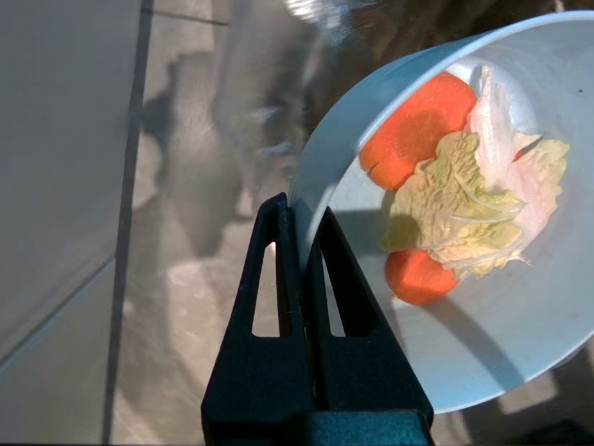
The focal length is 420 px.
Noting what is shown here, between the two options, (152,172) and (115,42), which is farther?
(152,172)

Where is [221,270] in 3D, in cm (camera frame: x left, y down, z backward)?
(9.6, 6.0, -51.7)

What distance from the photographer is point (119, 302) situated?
50.9cm

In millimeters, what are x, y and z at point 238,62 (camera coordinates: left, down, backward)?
(66, -178, -462)

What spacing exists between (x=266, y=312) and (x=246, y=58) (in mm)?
308

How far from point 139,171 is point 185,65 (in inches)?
5.21

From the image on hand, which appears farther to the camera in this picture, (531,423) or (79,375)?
(531,423)

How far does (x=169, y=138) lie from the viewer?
47.6cm

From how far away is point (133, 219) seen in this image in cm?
48.9

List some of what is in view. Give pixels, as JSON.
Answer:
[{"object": "dish", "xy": [571, 262]}, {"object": "scraps", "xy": [456, 191]}]

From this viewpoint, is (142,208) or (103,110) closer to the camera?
(103,110)

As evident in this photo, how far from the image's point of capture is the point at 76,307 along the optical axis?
0.324 metres

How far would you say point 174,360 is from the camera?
0.539 m

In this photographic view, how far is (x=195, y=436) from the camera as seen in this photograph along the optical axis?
575 mm

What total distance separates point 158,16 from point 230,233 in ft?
0.862

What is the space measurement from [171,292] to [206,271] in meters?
0.053

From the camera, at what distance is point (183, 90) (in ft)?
1.528

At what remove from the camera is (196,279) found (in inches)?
20.30
